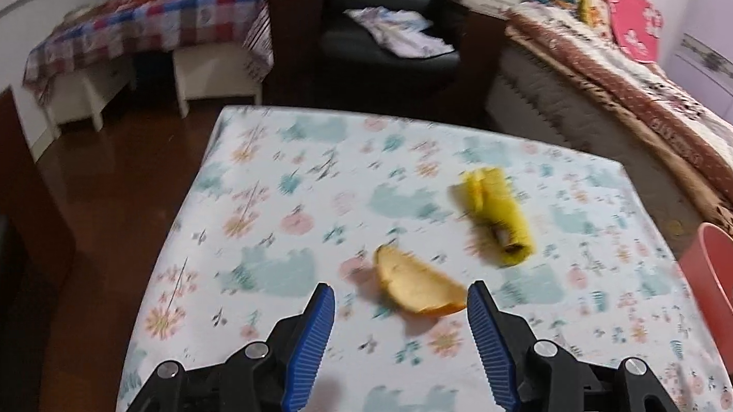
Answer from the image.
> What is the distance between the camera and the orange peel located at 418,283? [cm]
Maybe 19.7 cm.
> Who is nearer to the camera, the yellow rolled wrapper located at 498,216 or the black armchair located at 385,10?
The yellow rolled wrapper is closer.
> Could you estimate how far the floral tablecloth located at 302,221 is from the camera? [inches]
9.0 in, roughly.
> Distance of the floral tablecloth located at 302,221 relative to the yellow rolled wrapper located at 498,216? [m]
0.151 m or so.
